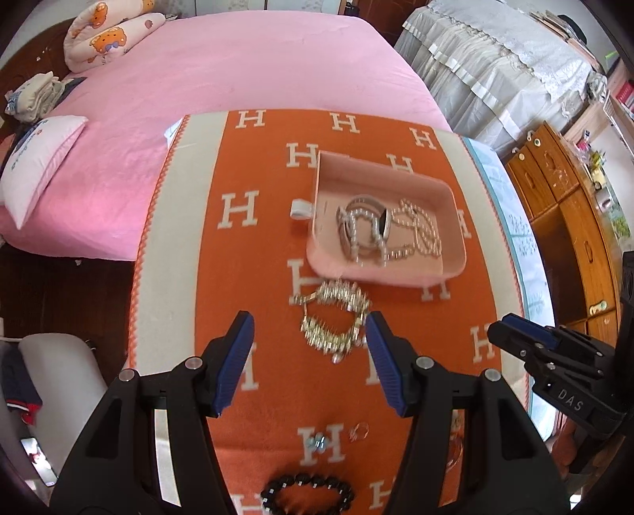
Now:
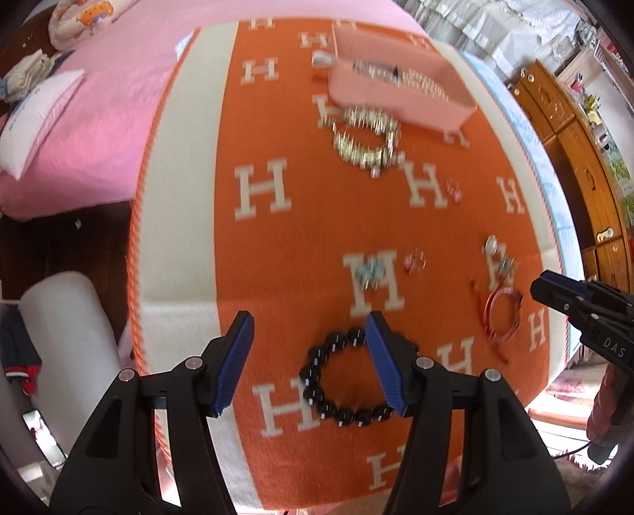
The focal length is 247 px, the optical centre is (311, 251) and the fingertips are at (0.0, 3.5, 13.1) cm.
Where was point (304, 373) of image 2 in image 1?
[263, 494]
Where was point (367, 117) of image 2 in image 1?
[339, 294]
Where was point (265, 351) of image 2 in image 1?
[237, 478]
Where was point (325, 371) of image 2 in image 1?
[278, 494]
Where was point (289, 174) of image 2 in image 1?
[258, 358]
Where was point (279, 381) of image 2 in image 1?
[247, 494]
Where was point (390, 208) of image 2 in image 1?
[345, 389]
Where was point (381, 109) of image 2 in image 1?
[356, 283]
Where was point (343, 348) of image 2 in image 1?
[291, 484]
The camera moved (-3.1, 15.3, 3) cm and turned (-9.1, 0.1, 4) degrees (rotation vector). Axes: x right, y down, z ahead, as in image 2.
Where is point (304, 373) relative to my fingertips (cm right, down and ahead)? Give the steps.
In image 1: (263, 494)
Lens distortion: too large to triangulate
Estimated depth ≈ 17.7 cm
Right of the camera ≈ -0.6 cm
Down from the camera ≈ 9.7 cm
From the fingertips = (right, down, depth) - fingertips = (-0.6, 9.7, 17.7) - (0.0, 3.5, 13.1) = (-0.6, 6.2, 4.6) cm
Between the fingers? no
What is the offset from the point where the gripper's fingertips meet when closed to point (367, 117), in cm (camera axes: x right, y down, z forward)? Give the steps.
In image 1: (339, 294)
Lens distortion: too large to triangulate
Estimated depth ≈ 24.7 cm
Right of the camera ≈ 6.4 cm
Down from the camera ≈ -15.3 cm
From the fingertips = (right, down, depth) - fingertips = (6.4, -15.3, 24.7) - (0.0, 3.5, 13.1) = (6.4, -18.8, 11.6) cm
Between the fingers? no
